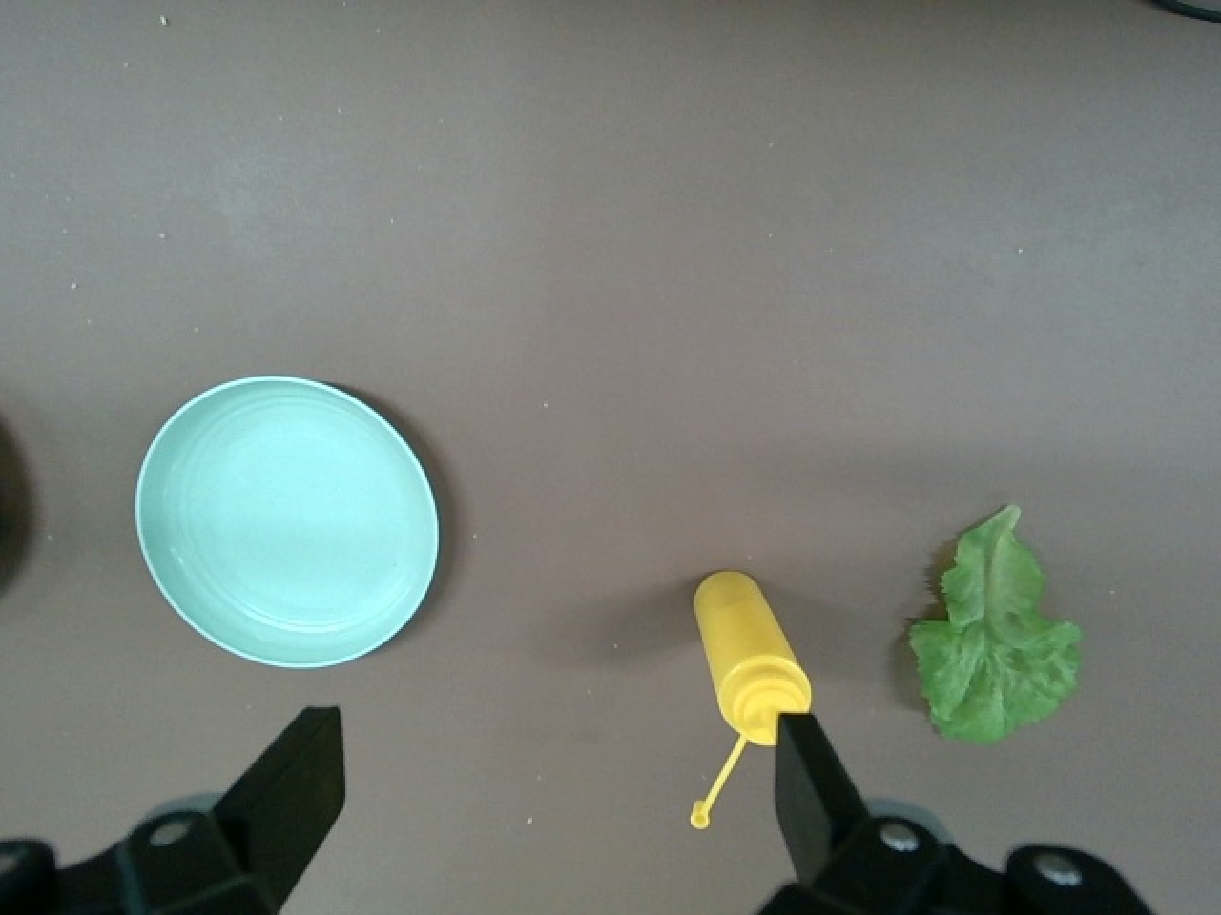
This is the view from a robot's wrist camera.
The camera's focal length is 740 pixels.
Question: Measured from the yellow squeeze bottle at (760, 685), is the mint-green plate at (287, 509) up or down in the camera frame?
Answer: Up.

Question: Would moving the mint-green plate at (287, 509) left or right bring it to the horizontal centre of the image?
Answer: Right.

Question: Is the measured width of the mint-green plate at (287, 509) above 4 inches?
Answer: Yes.

